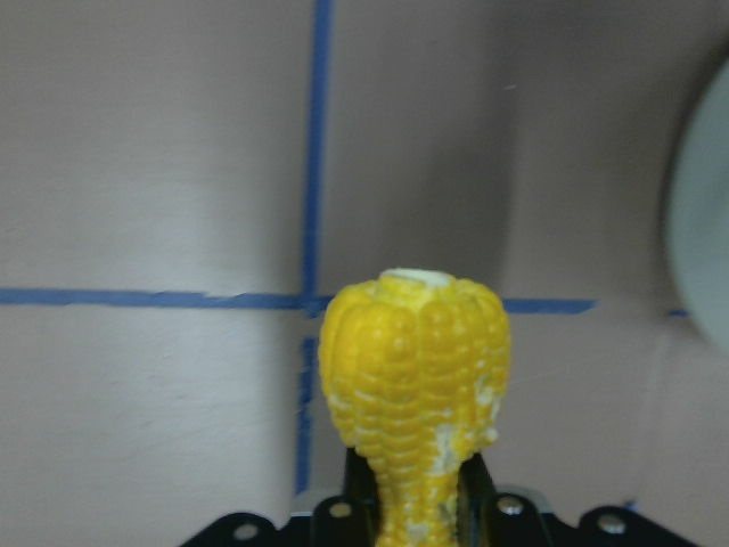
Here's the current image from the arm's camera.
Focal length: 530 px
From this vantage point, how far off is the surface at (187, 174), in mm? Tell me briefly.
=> The distance from the camera to the surface at (187, 174) is 297mm.
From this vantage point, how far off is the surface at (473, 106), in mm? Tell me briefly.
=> The distance from the camera to the surface at (473, 106) is 304mm.
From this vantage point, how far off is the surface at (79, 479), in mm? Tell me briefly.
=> The distance from the camera to the surface at (79, 479) is 339mm.
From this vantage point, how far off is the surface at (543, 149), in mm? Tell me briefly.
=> The distance from the camera to the surface at (543, 149) is 315mm.
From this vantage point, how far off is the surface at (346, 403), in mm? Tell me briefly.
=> The distance from the camera to the surface at (346, 403) is 142mm.
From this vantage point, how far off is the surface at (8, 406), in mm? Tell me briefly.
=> The distance from the camera to the surface at (8, 406) is 321mm.
